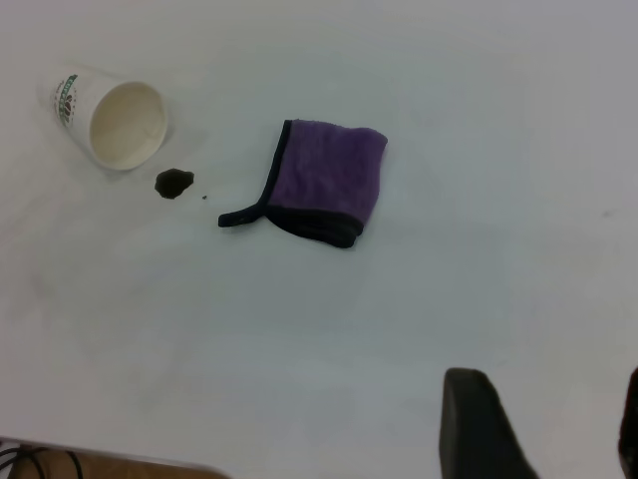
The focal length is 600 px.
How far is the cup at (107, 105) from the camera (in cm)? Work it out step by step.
True size ≈ 7.9 cm
Endpoints: (74, 139), (132, 81)
Size in the image = √((132 − 74)² + (139 − 81)²) = 82 px
Depth = focal length × true size / size in the image = 600 × 7.9 / 82 = 57.8 cm
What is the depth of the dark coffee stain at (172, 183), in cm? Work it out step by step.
True size ≈ 3.5 cm
Endpoints: (156, 180), (188, 187)
Size in the image = √((188 − 156)² + (187 − 180)²) = 33 px
Depth = focal length × true size / size in the image = 600 × 3.5 / 33 = 63.6 cm
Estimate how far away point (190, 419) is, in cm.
48.9
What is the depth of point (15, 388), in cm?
51.3
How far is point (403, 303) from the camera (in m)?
0.53
